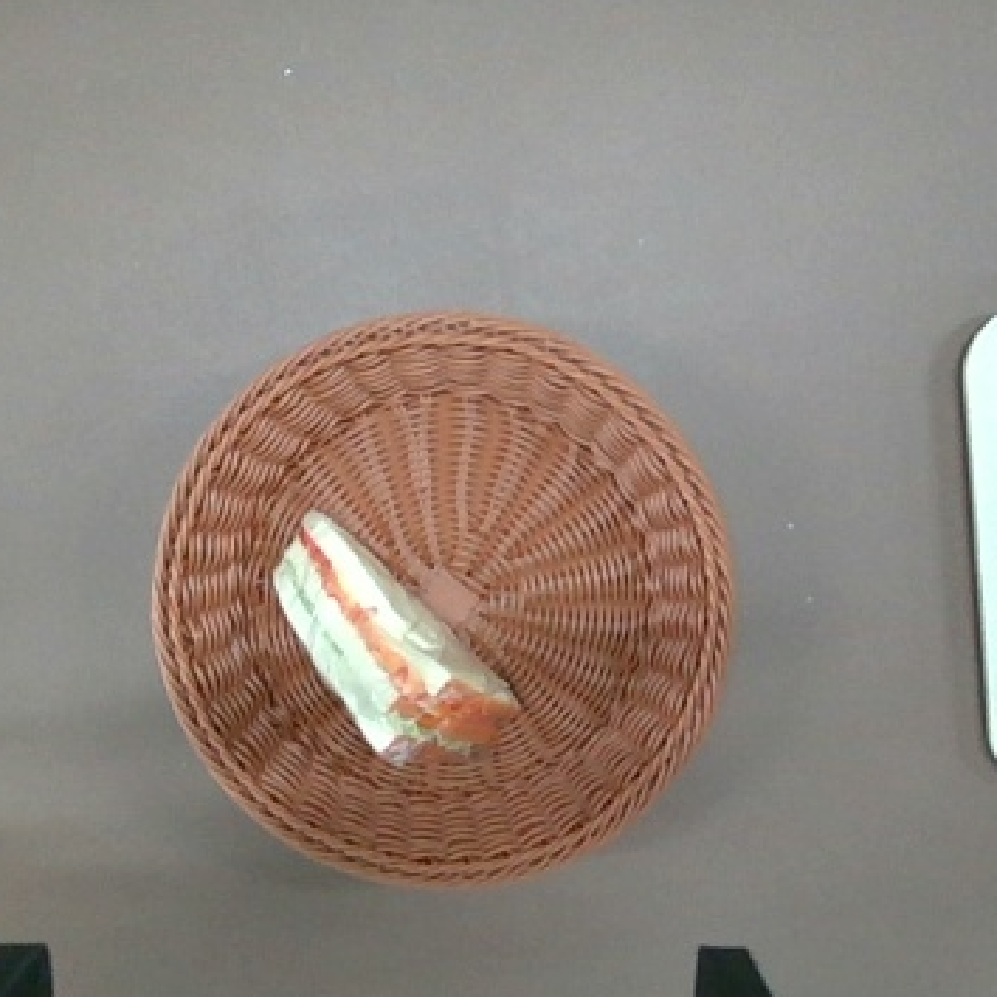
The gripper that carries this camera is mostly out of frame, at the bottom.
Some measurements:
To bring the tool in line with the round wicker basket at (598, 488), nudge it right.
Along the camera's viewing axis, the round wicker basket is 58.2cm out.
The fingertips would draw level with the sandwich after a forward move of 34.1cm.
